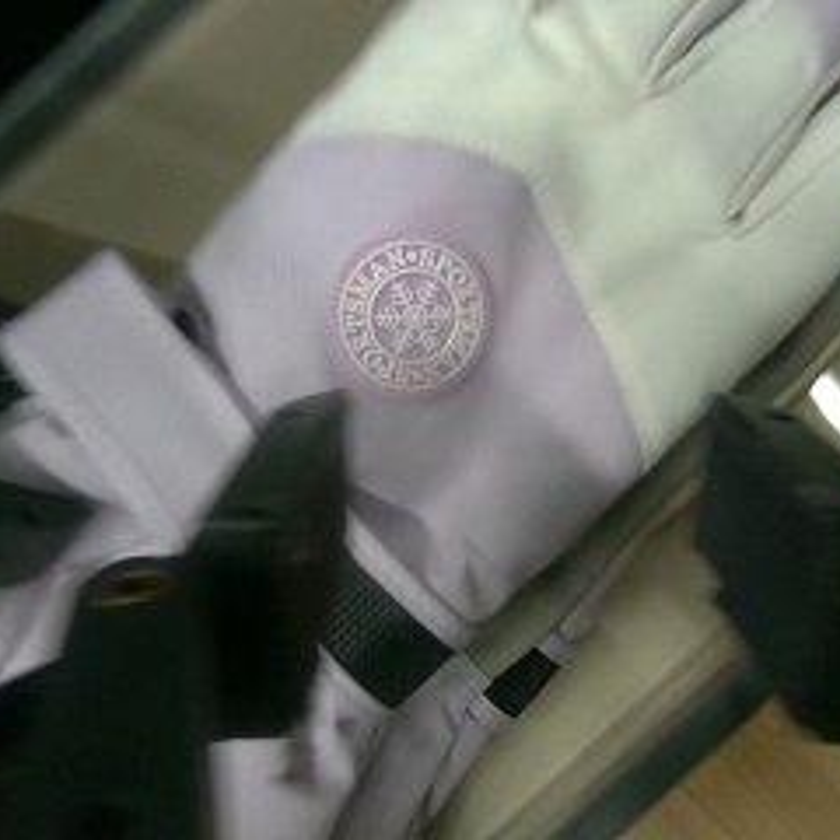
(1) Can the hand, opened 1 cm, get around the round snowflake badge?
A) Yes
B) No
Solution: B
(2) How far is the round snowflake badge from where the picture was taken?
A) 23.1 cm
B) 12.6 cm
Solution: B
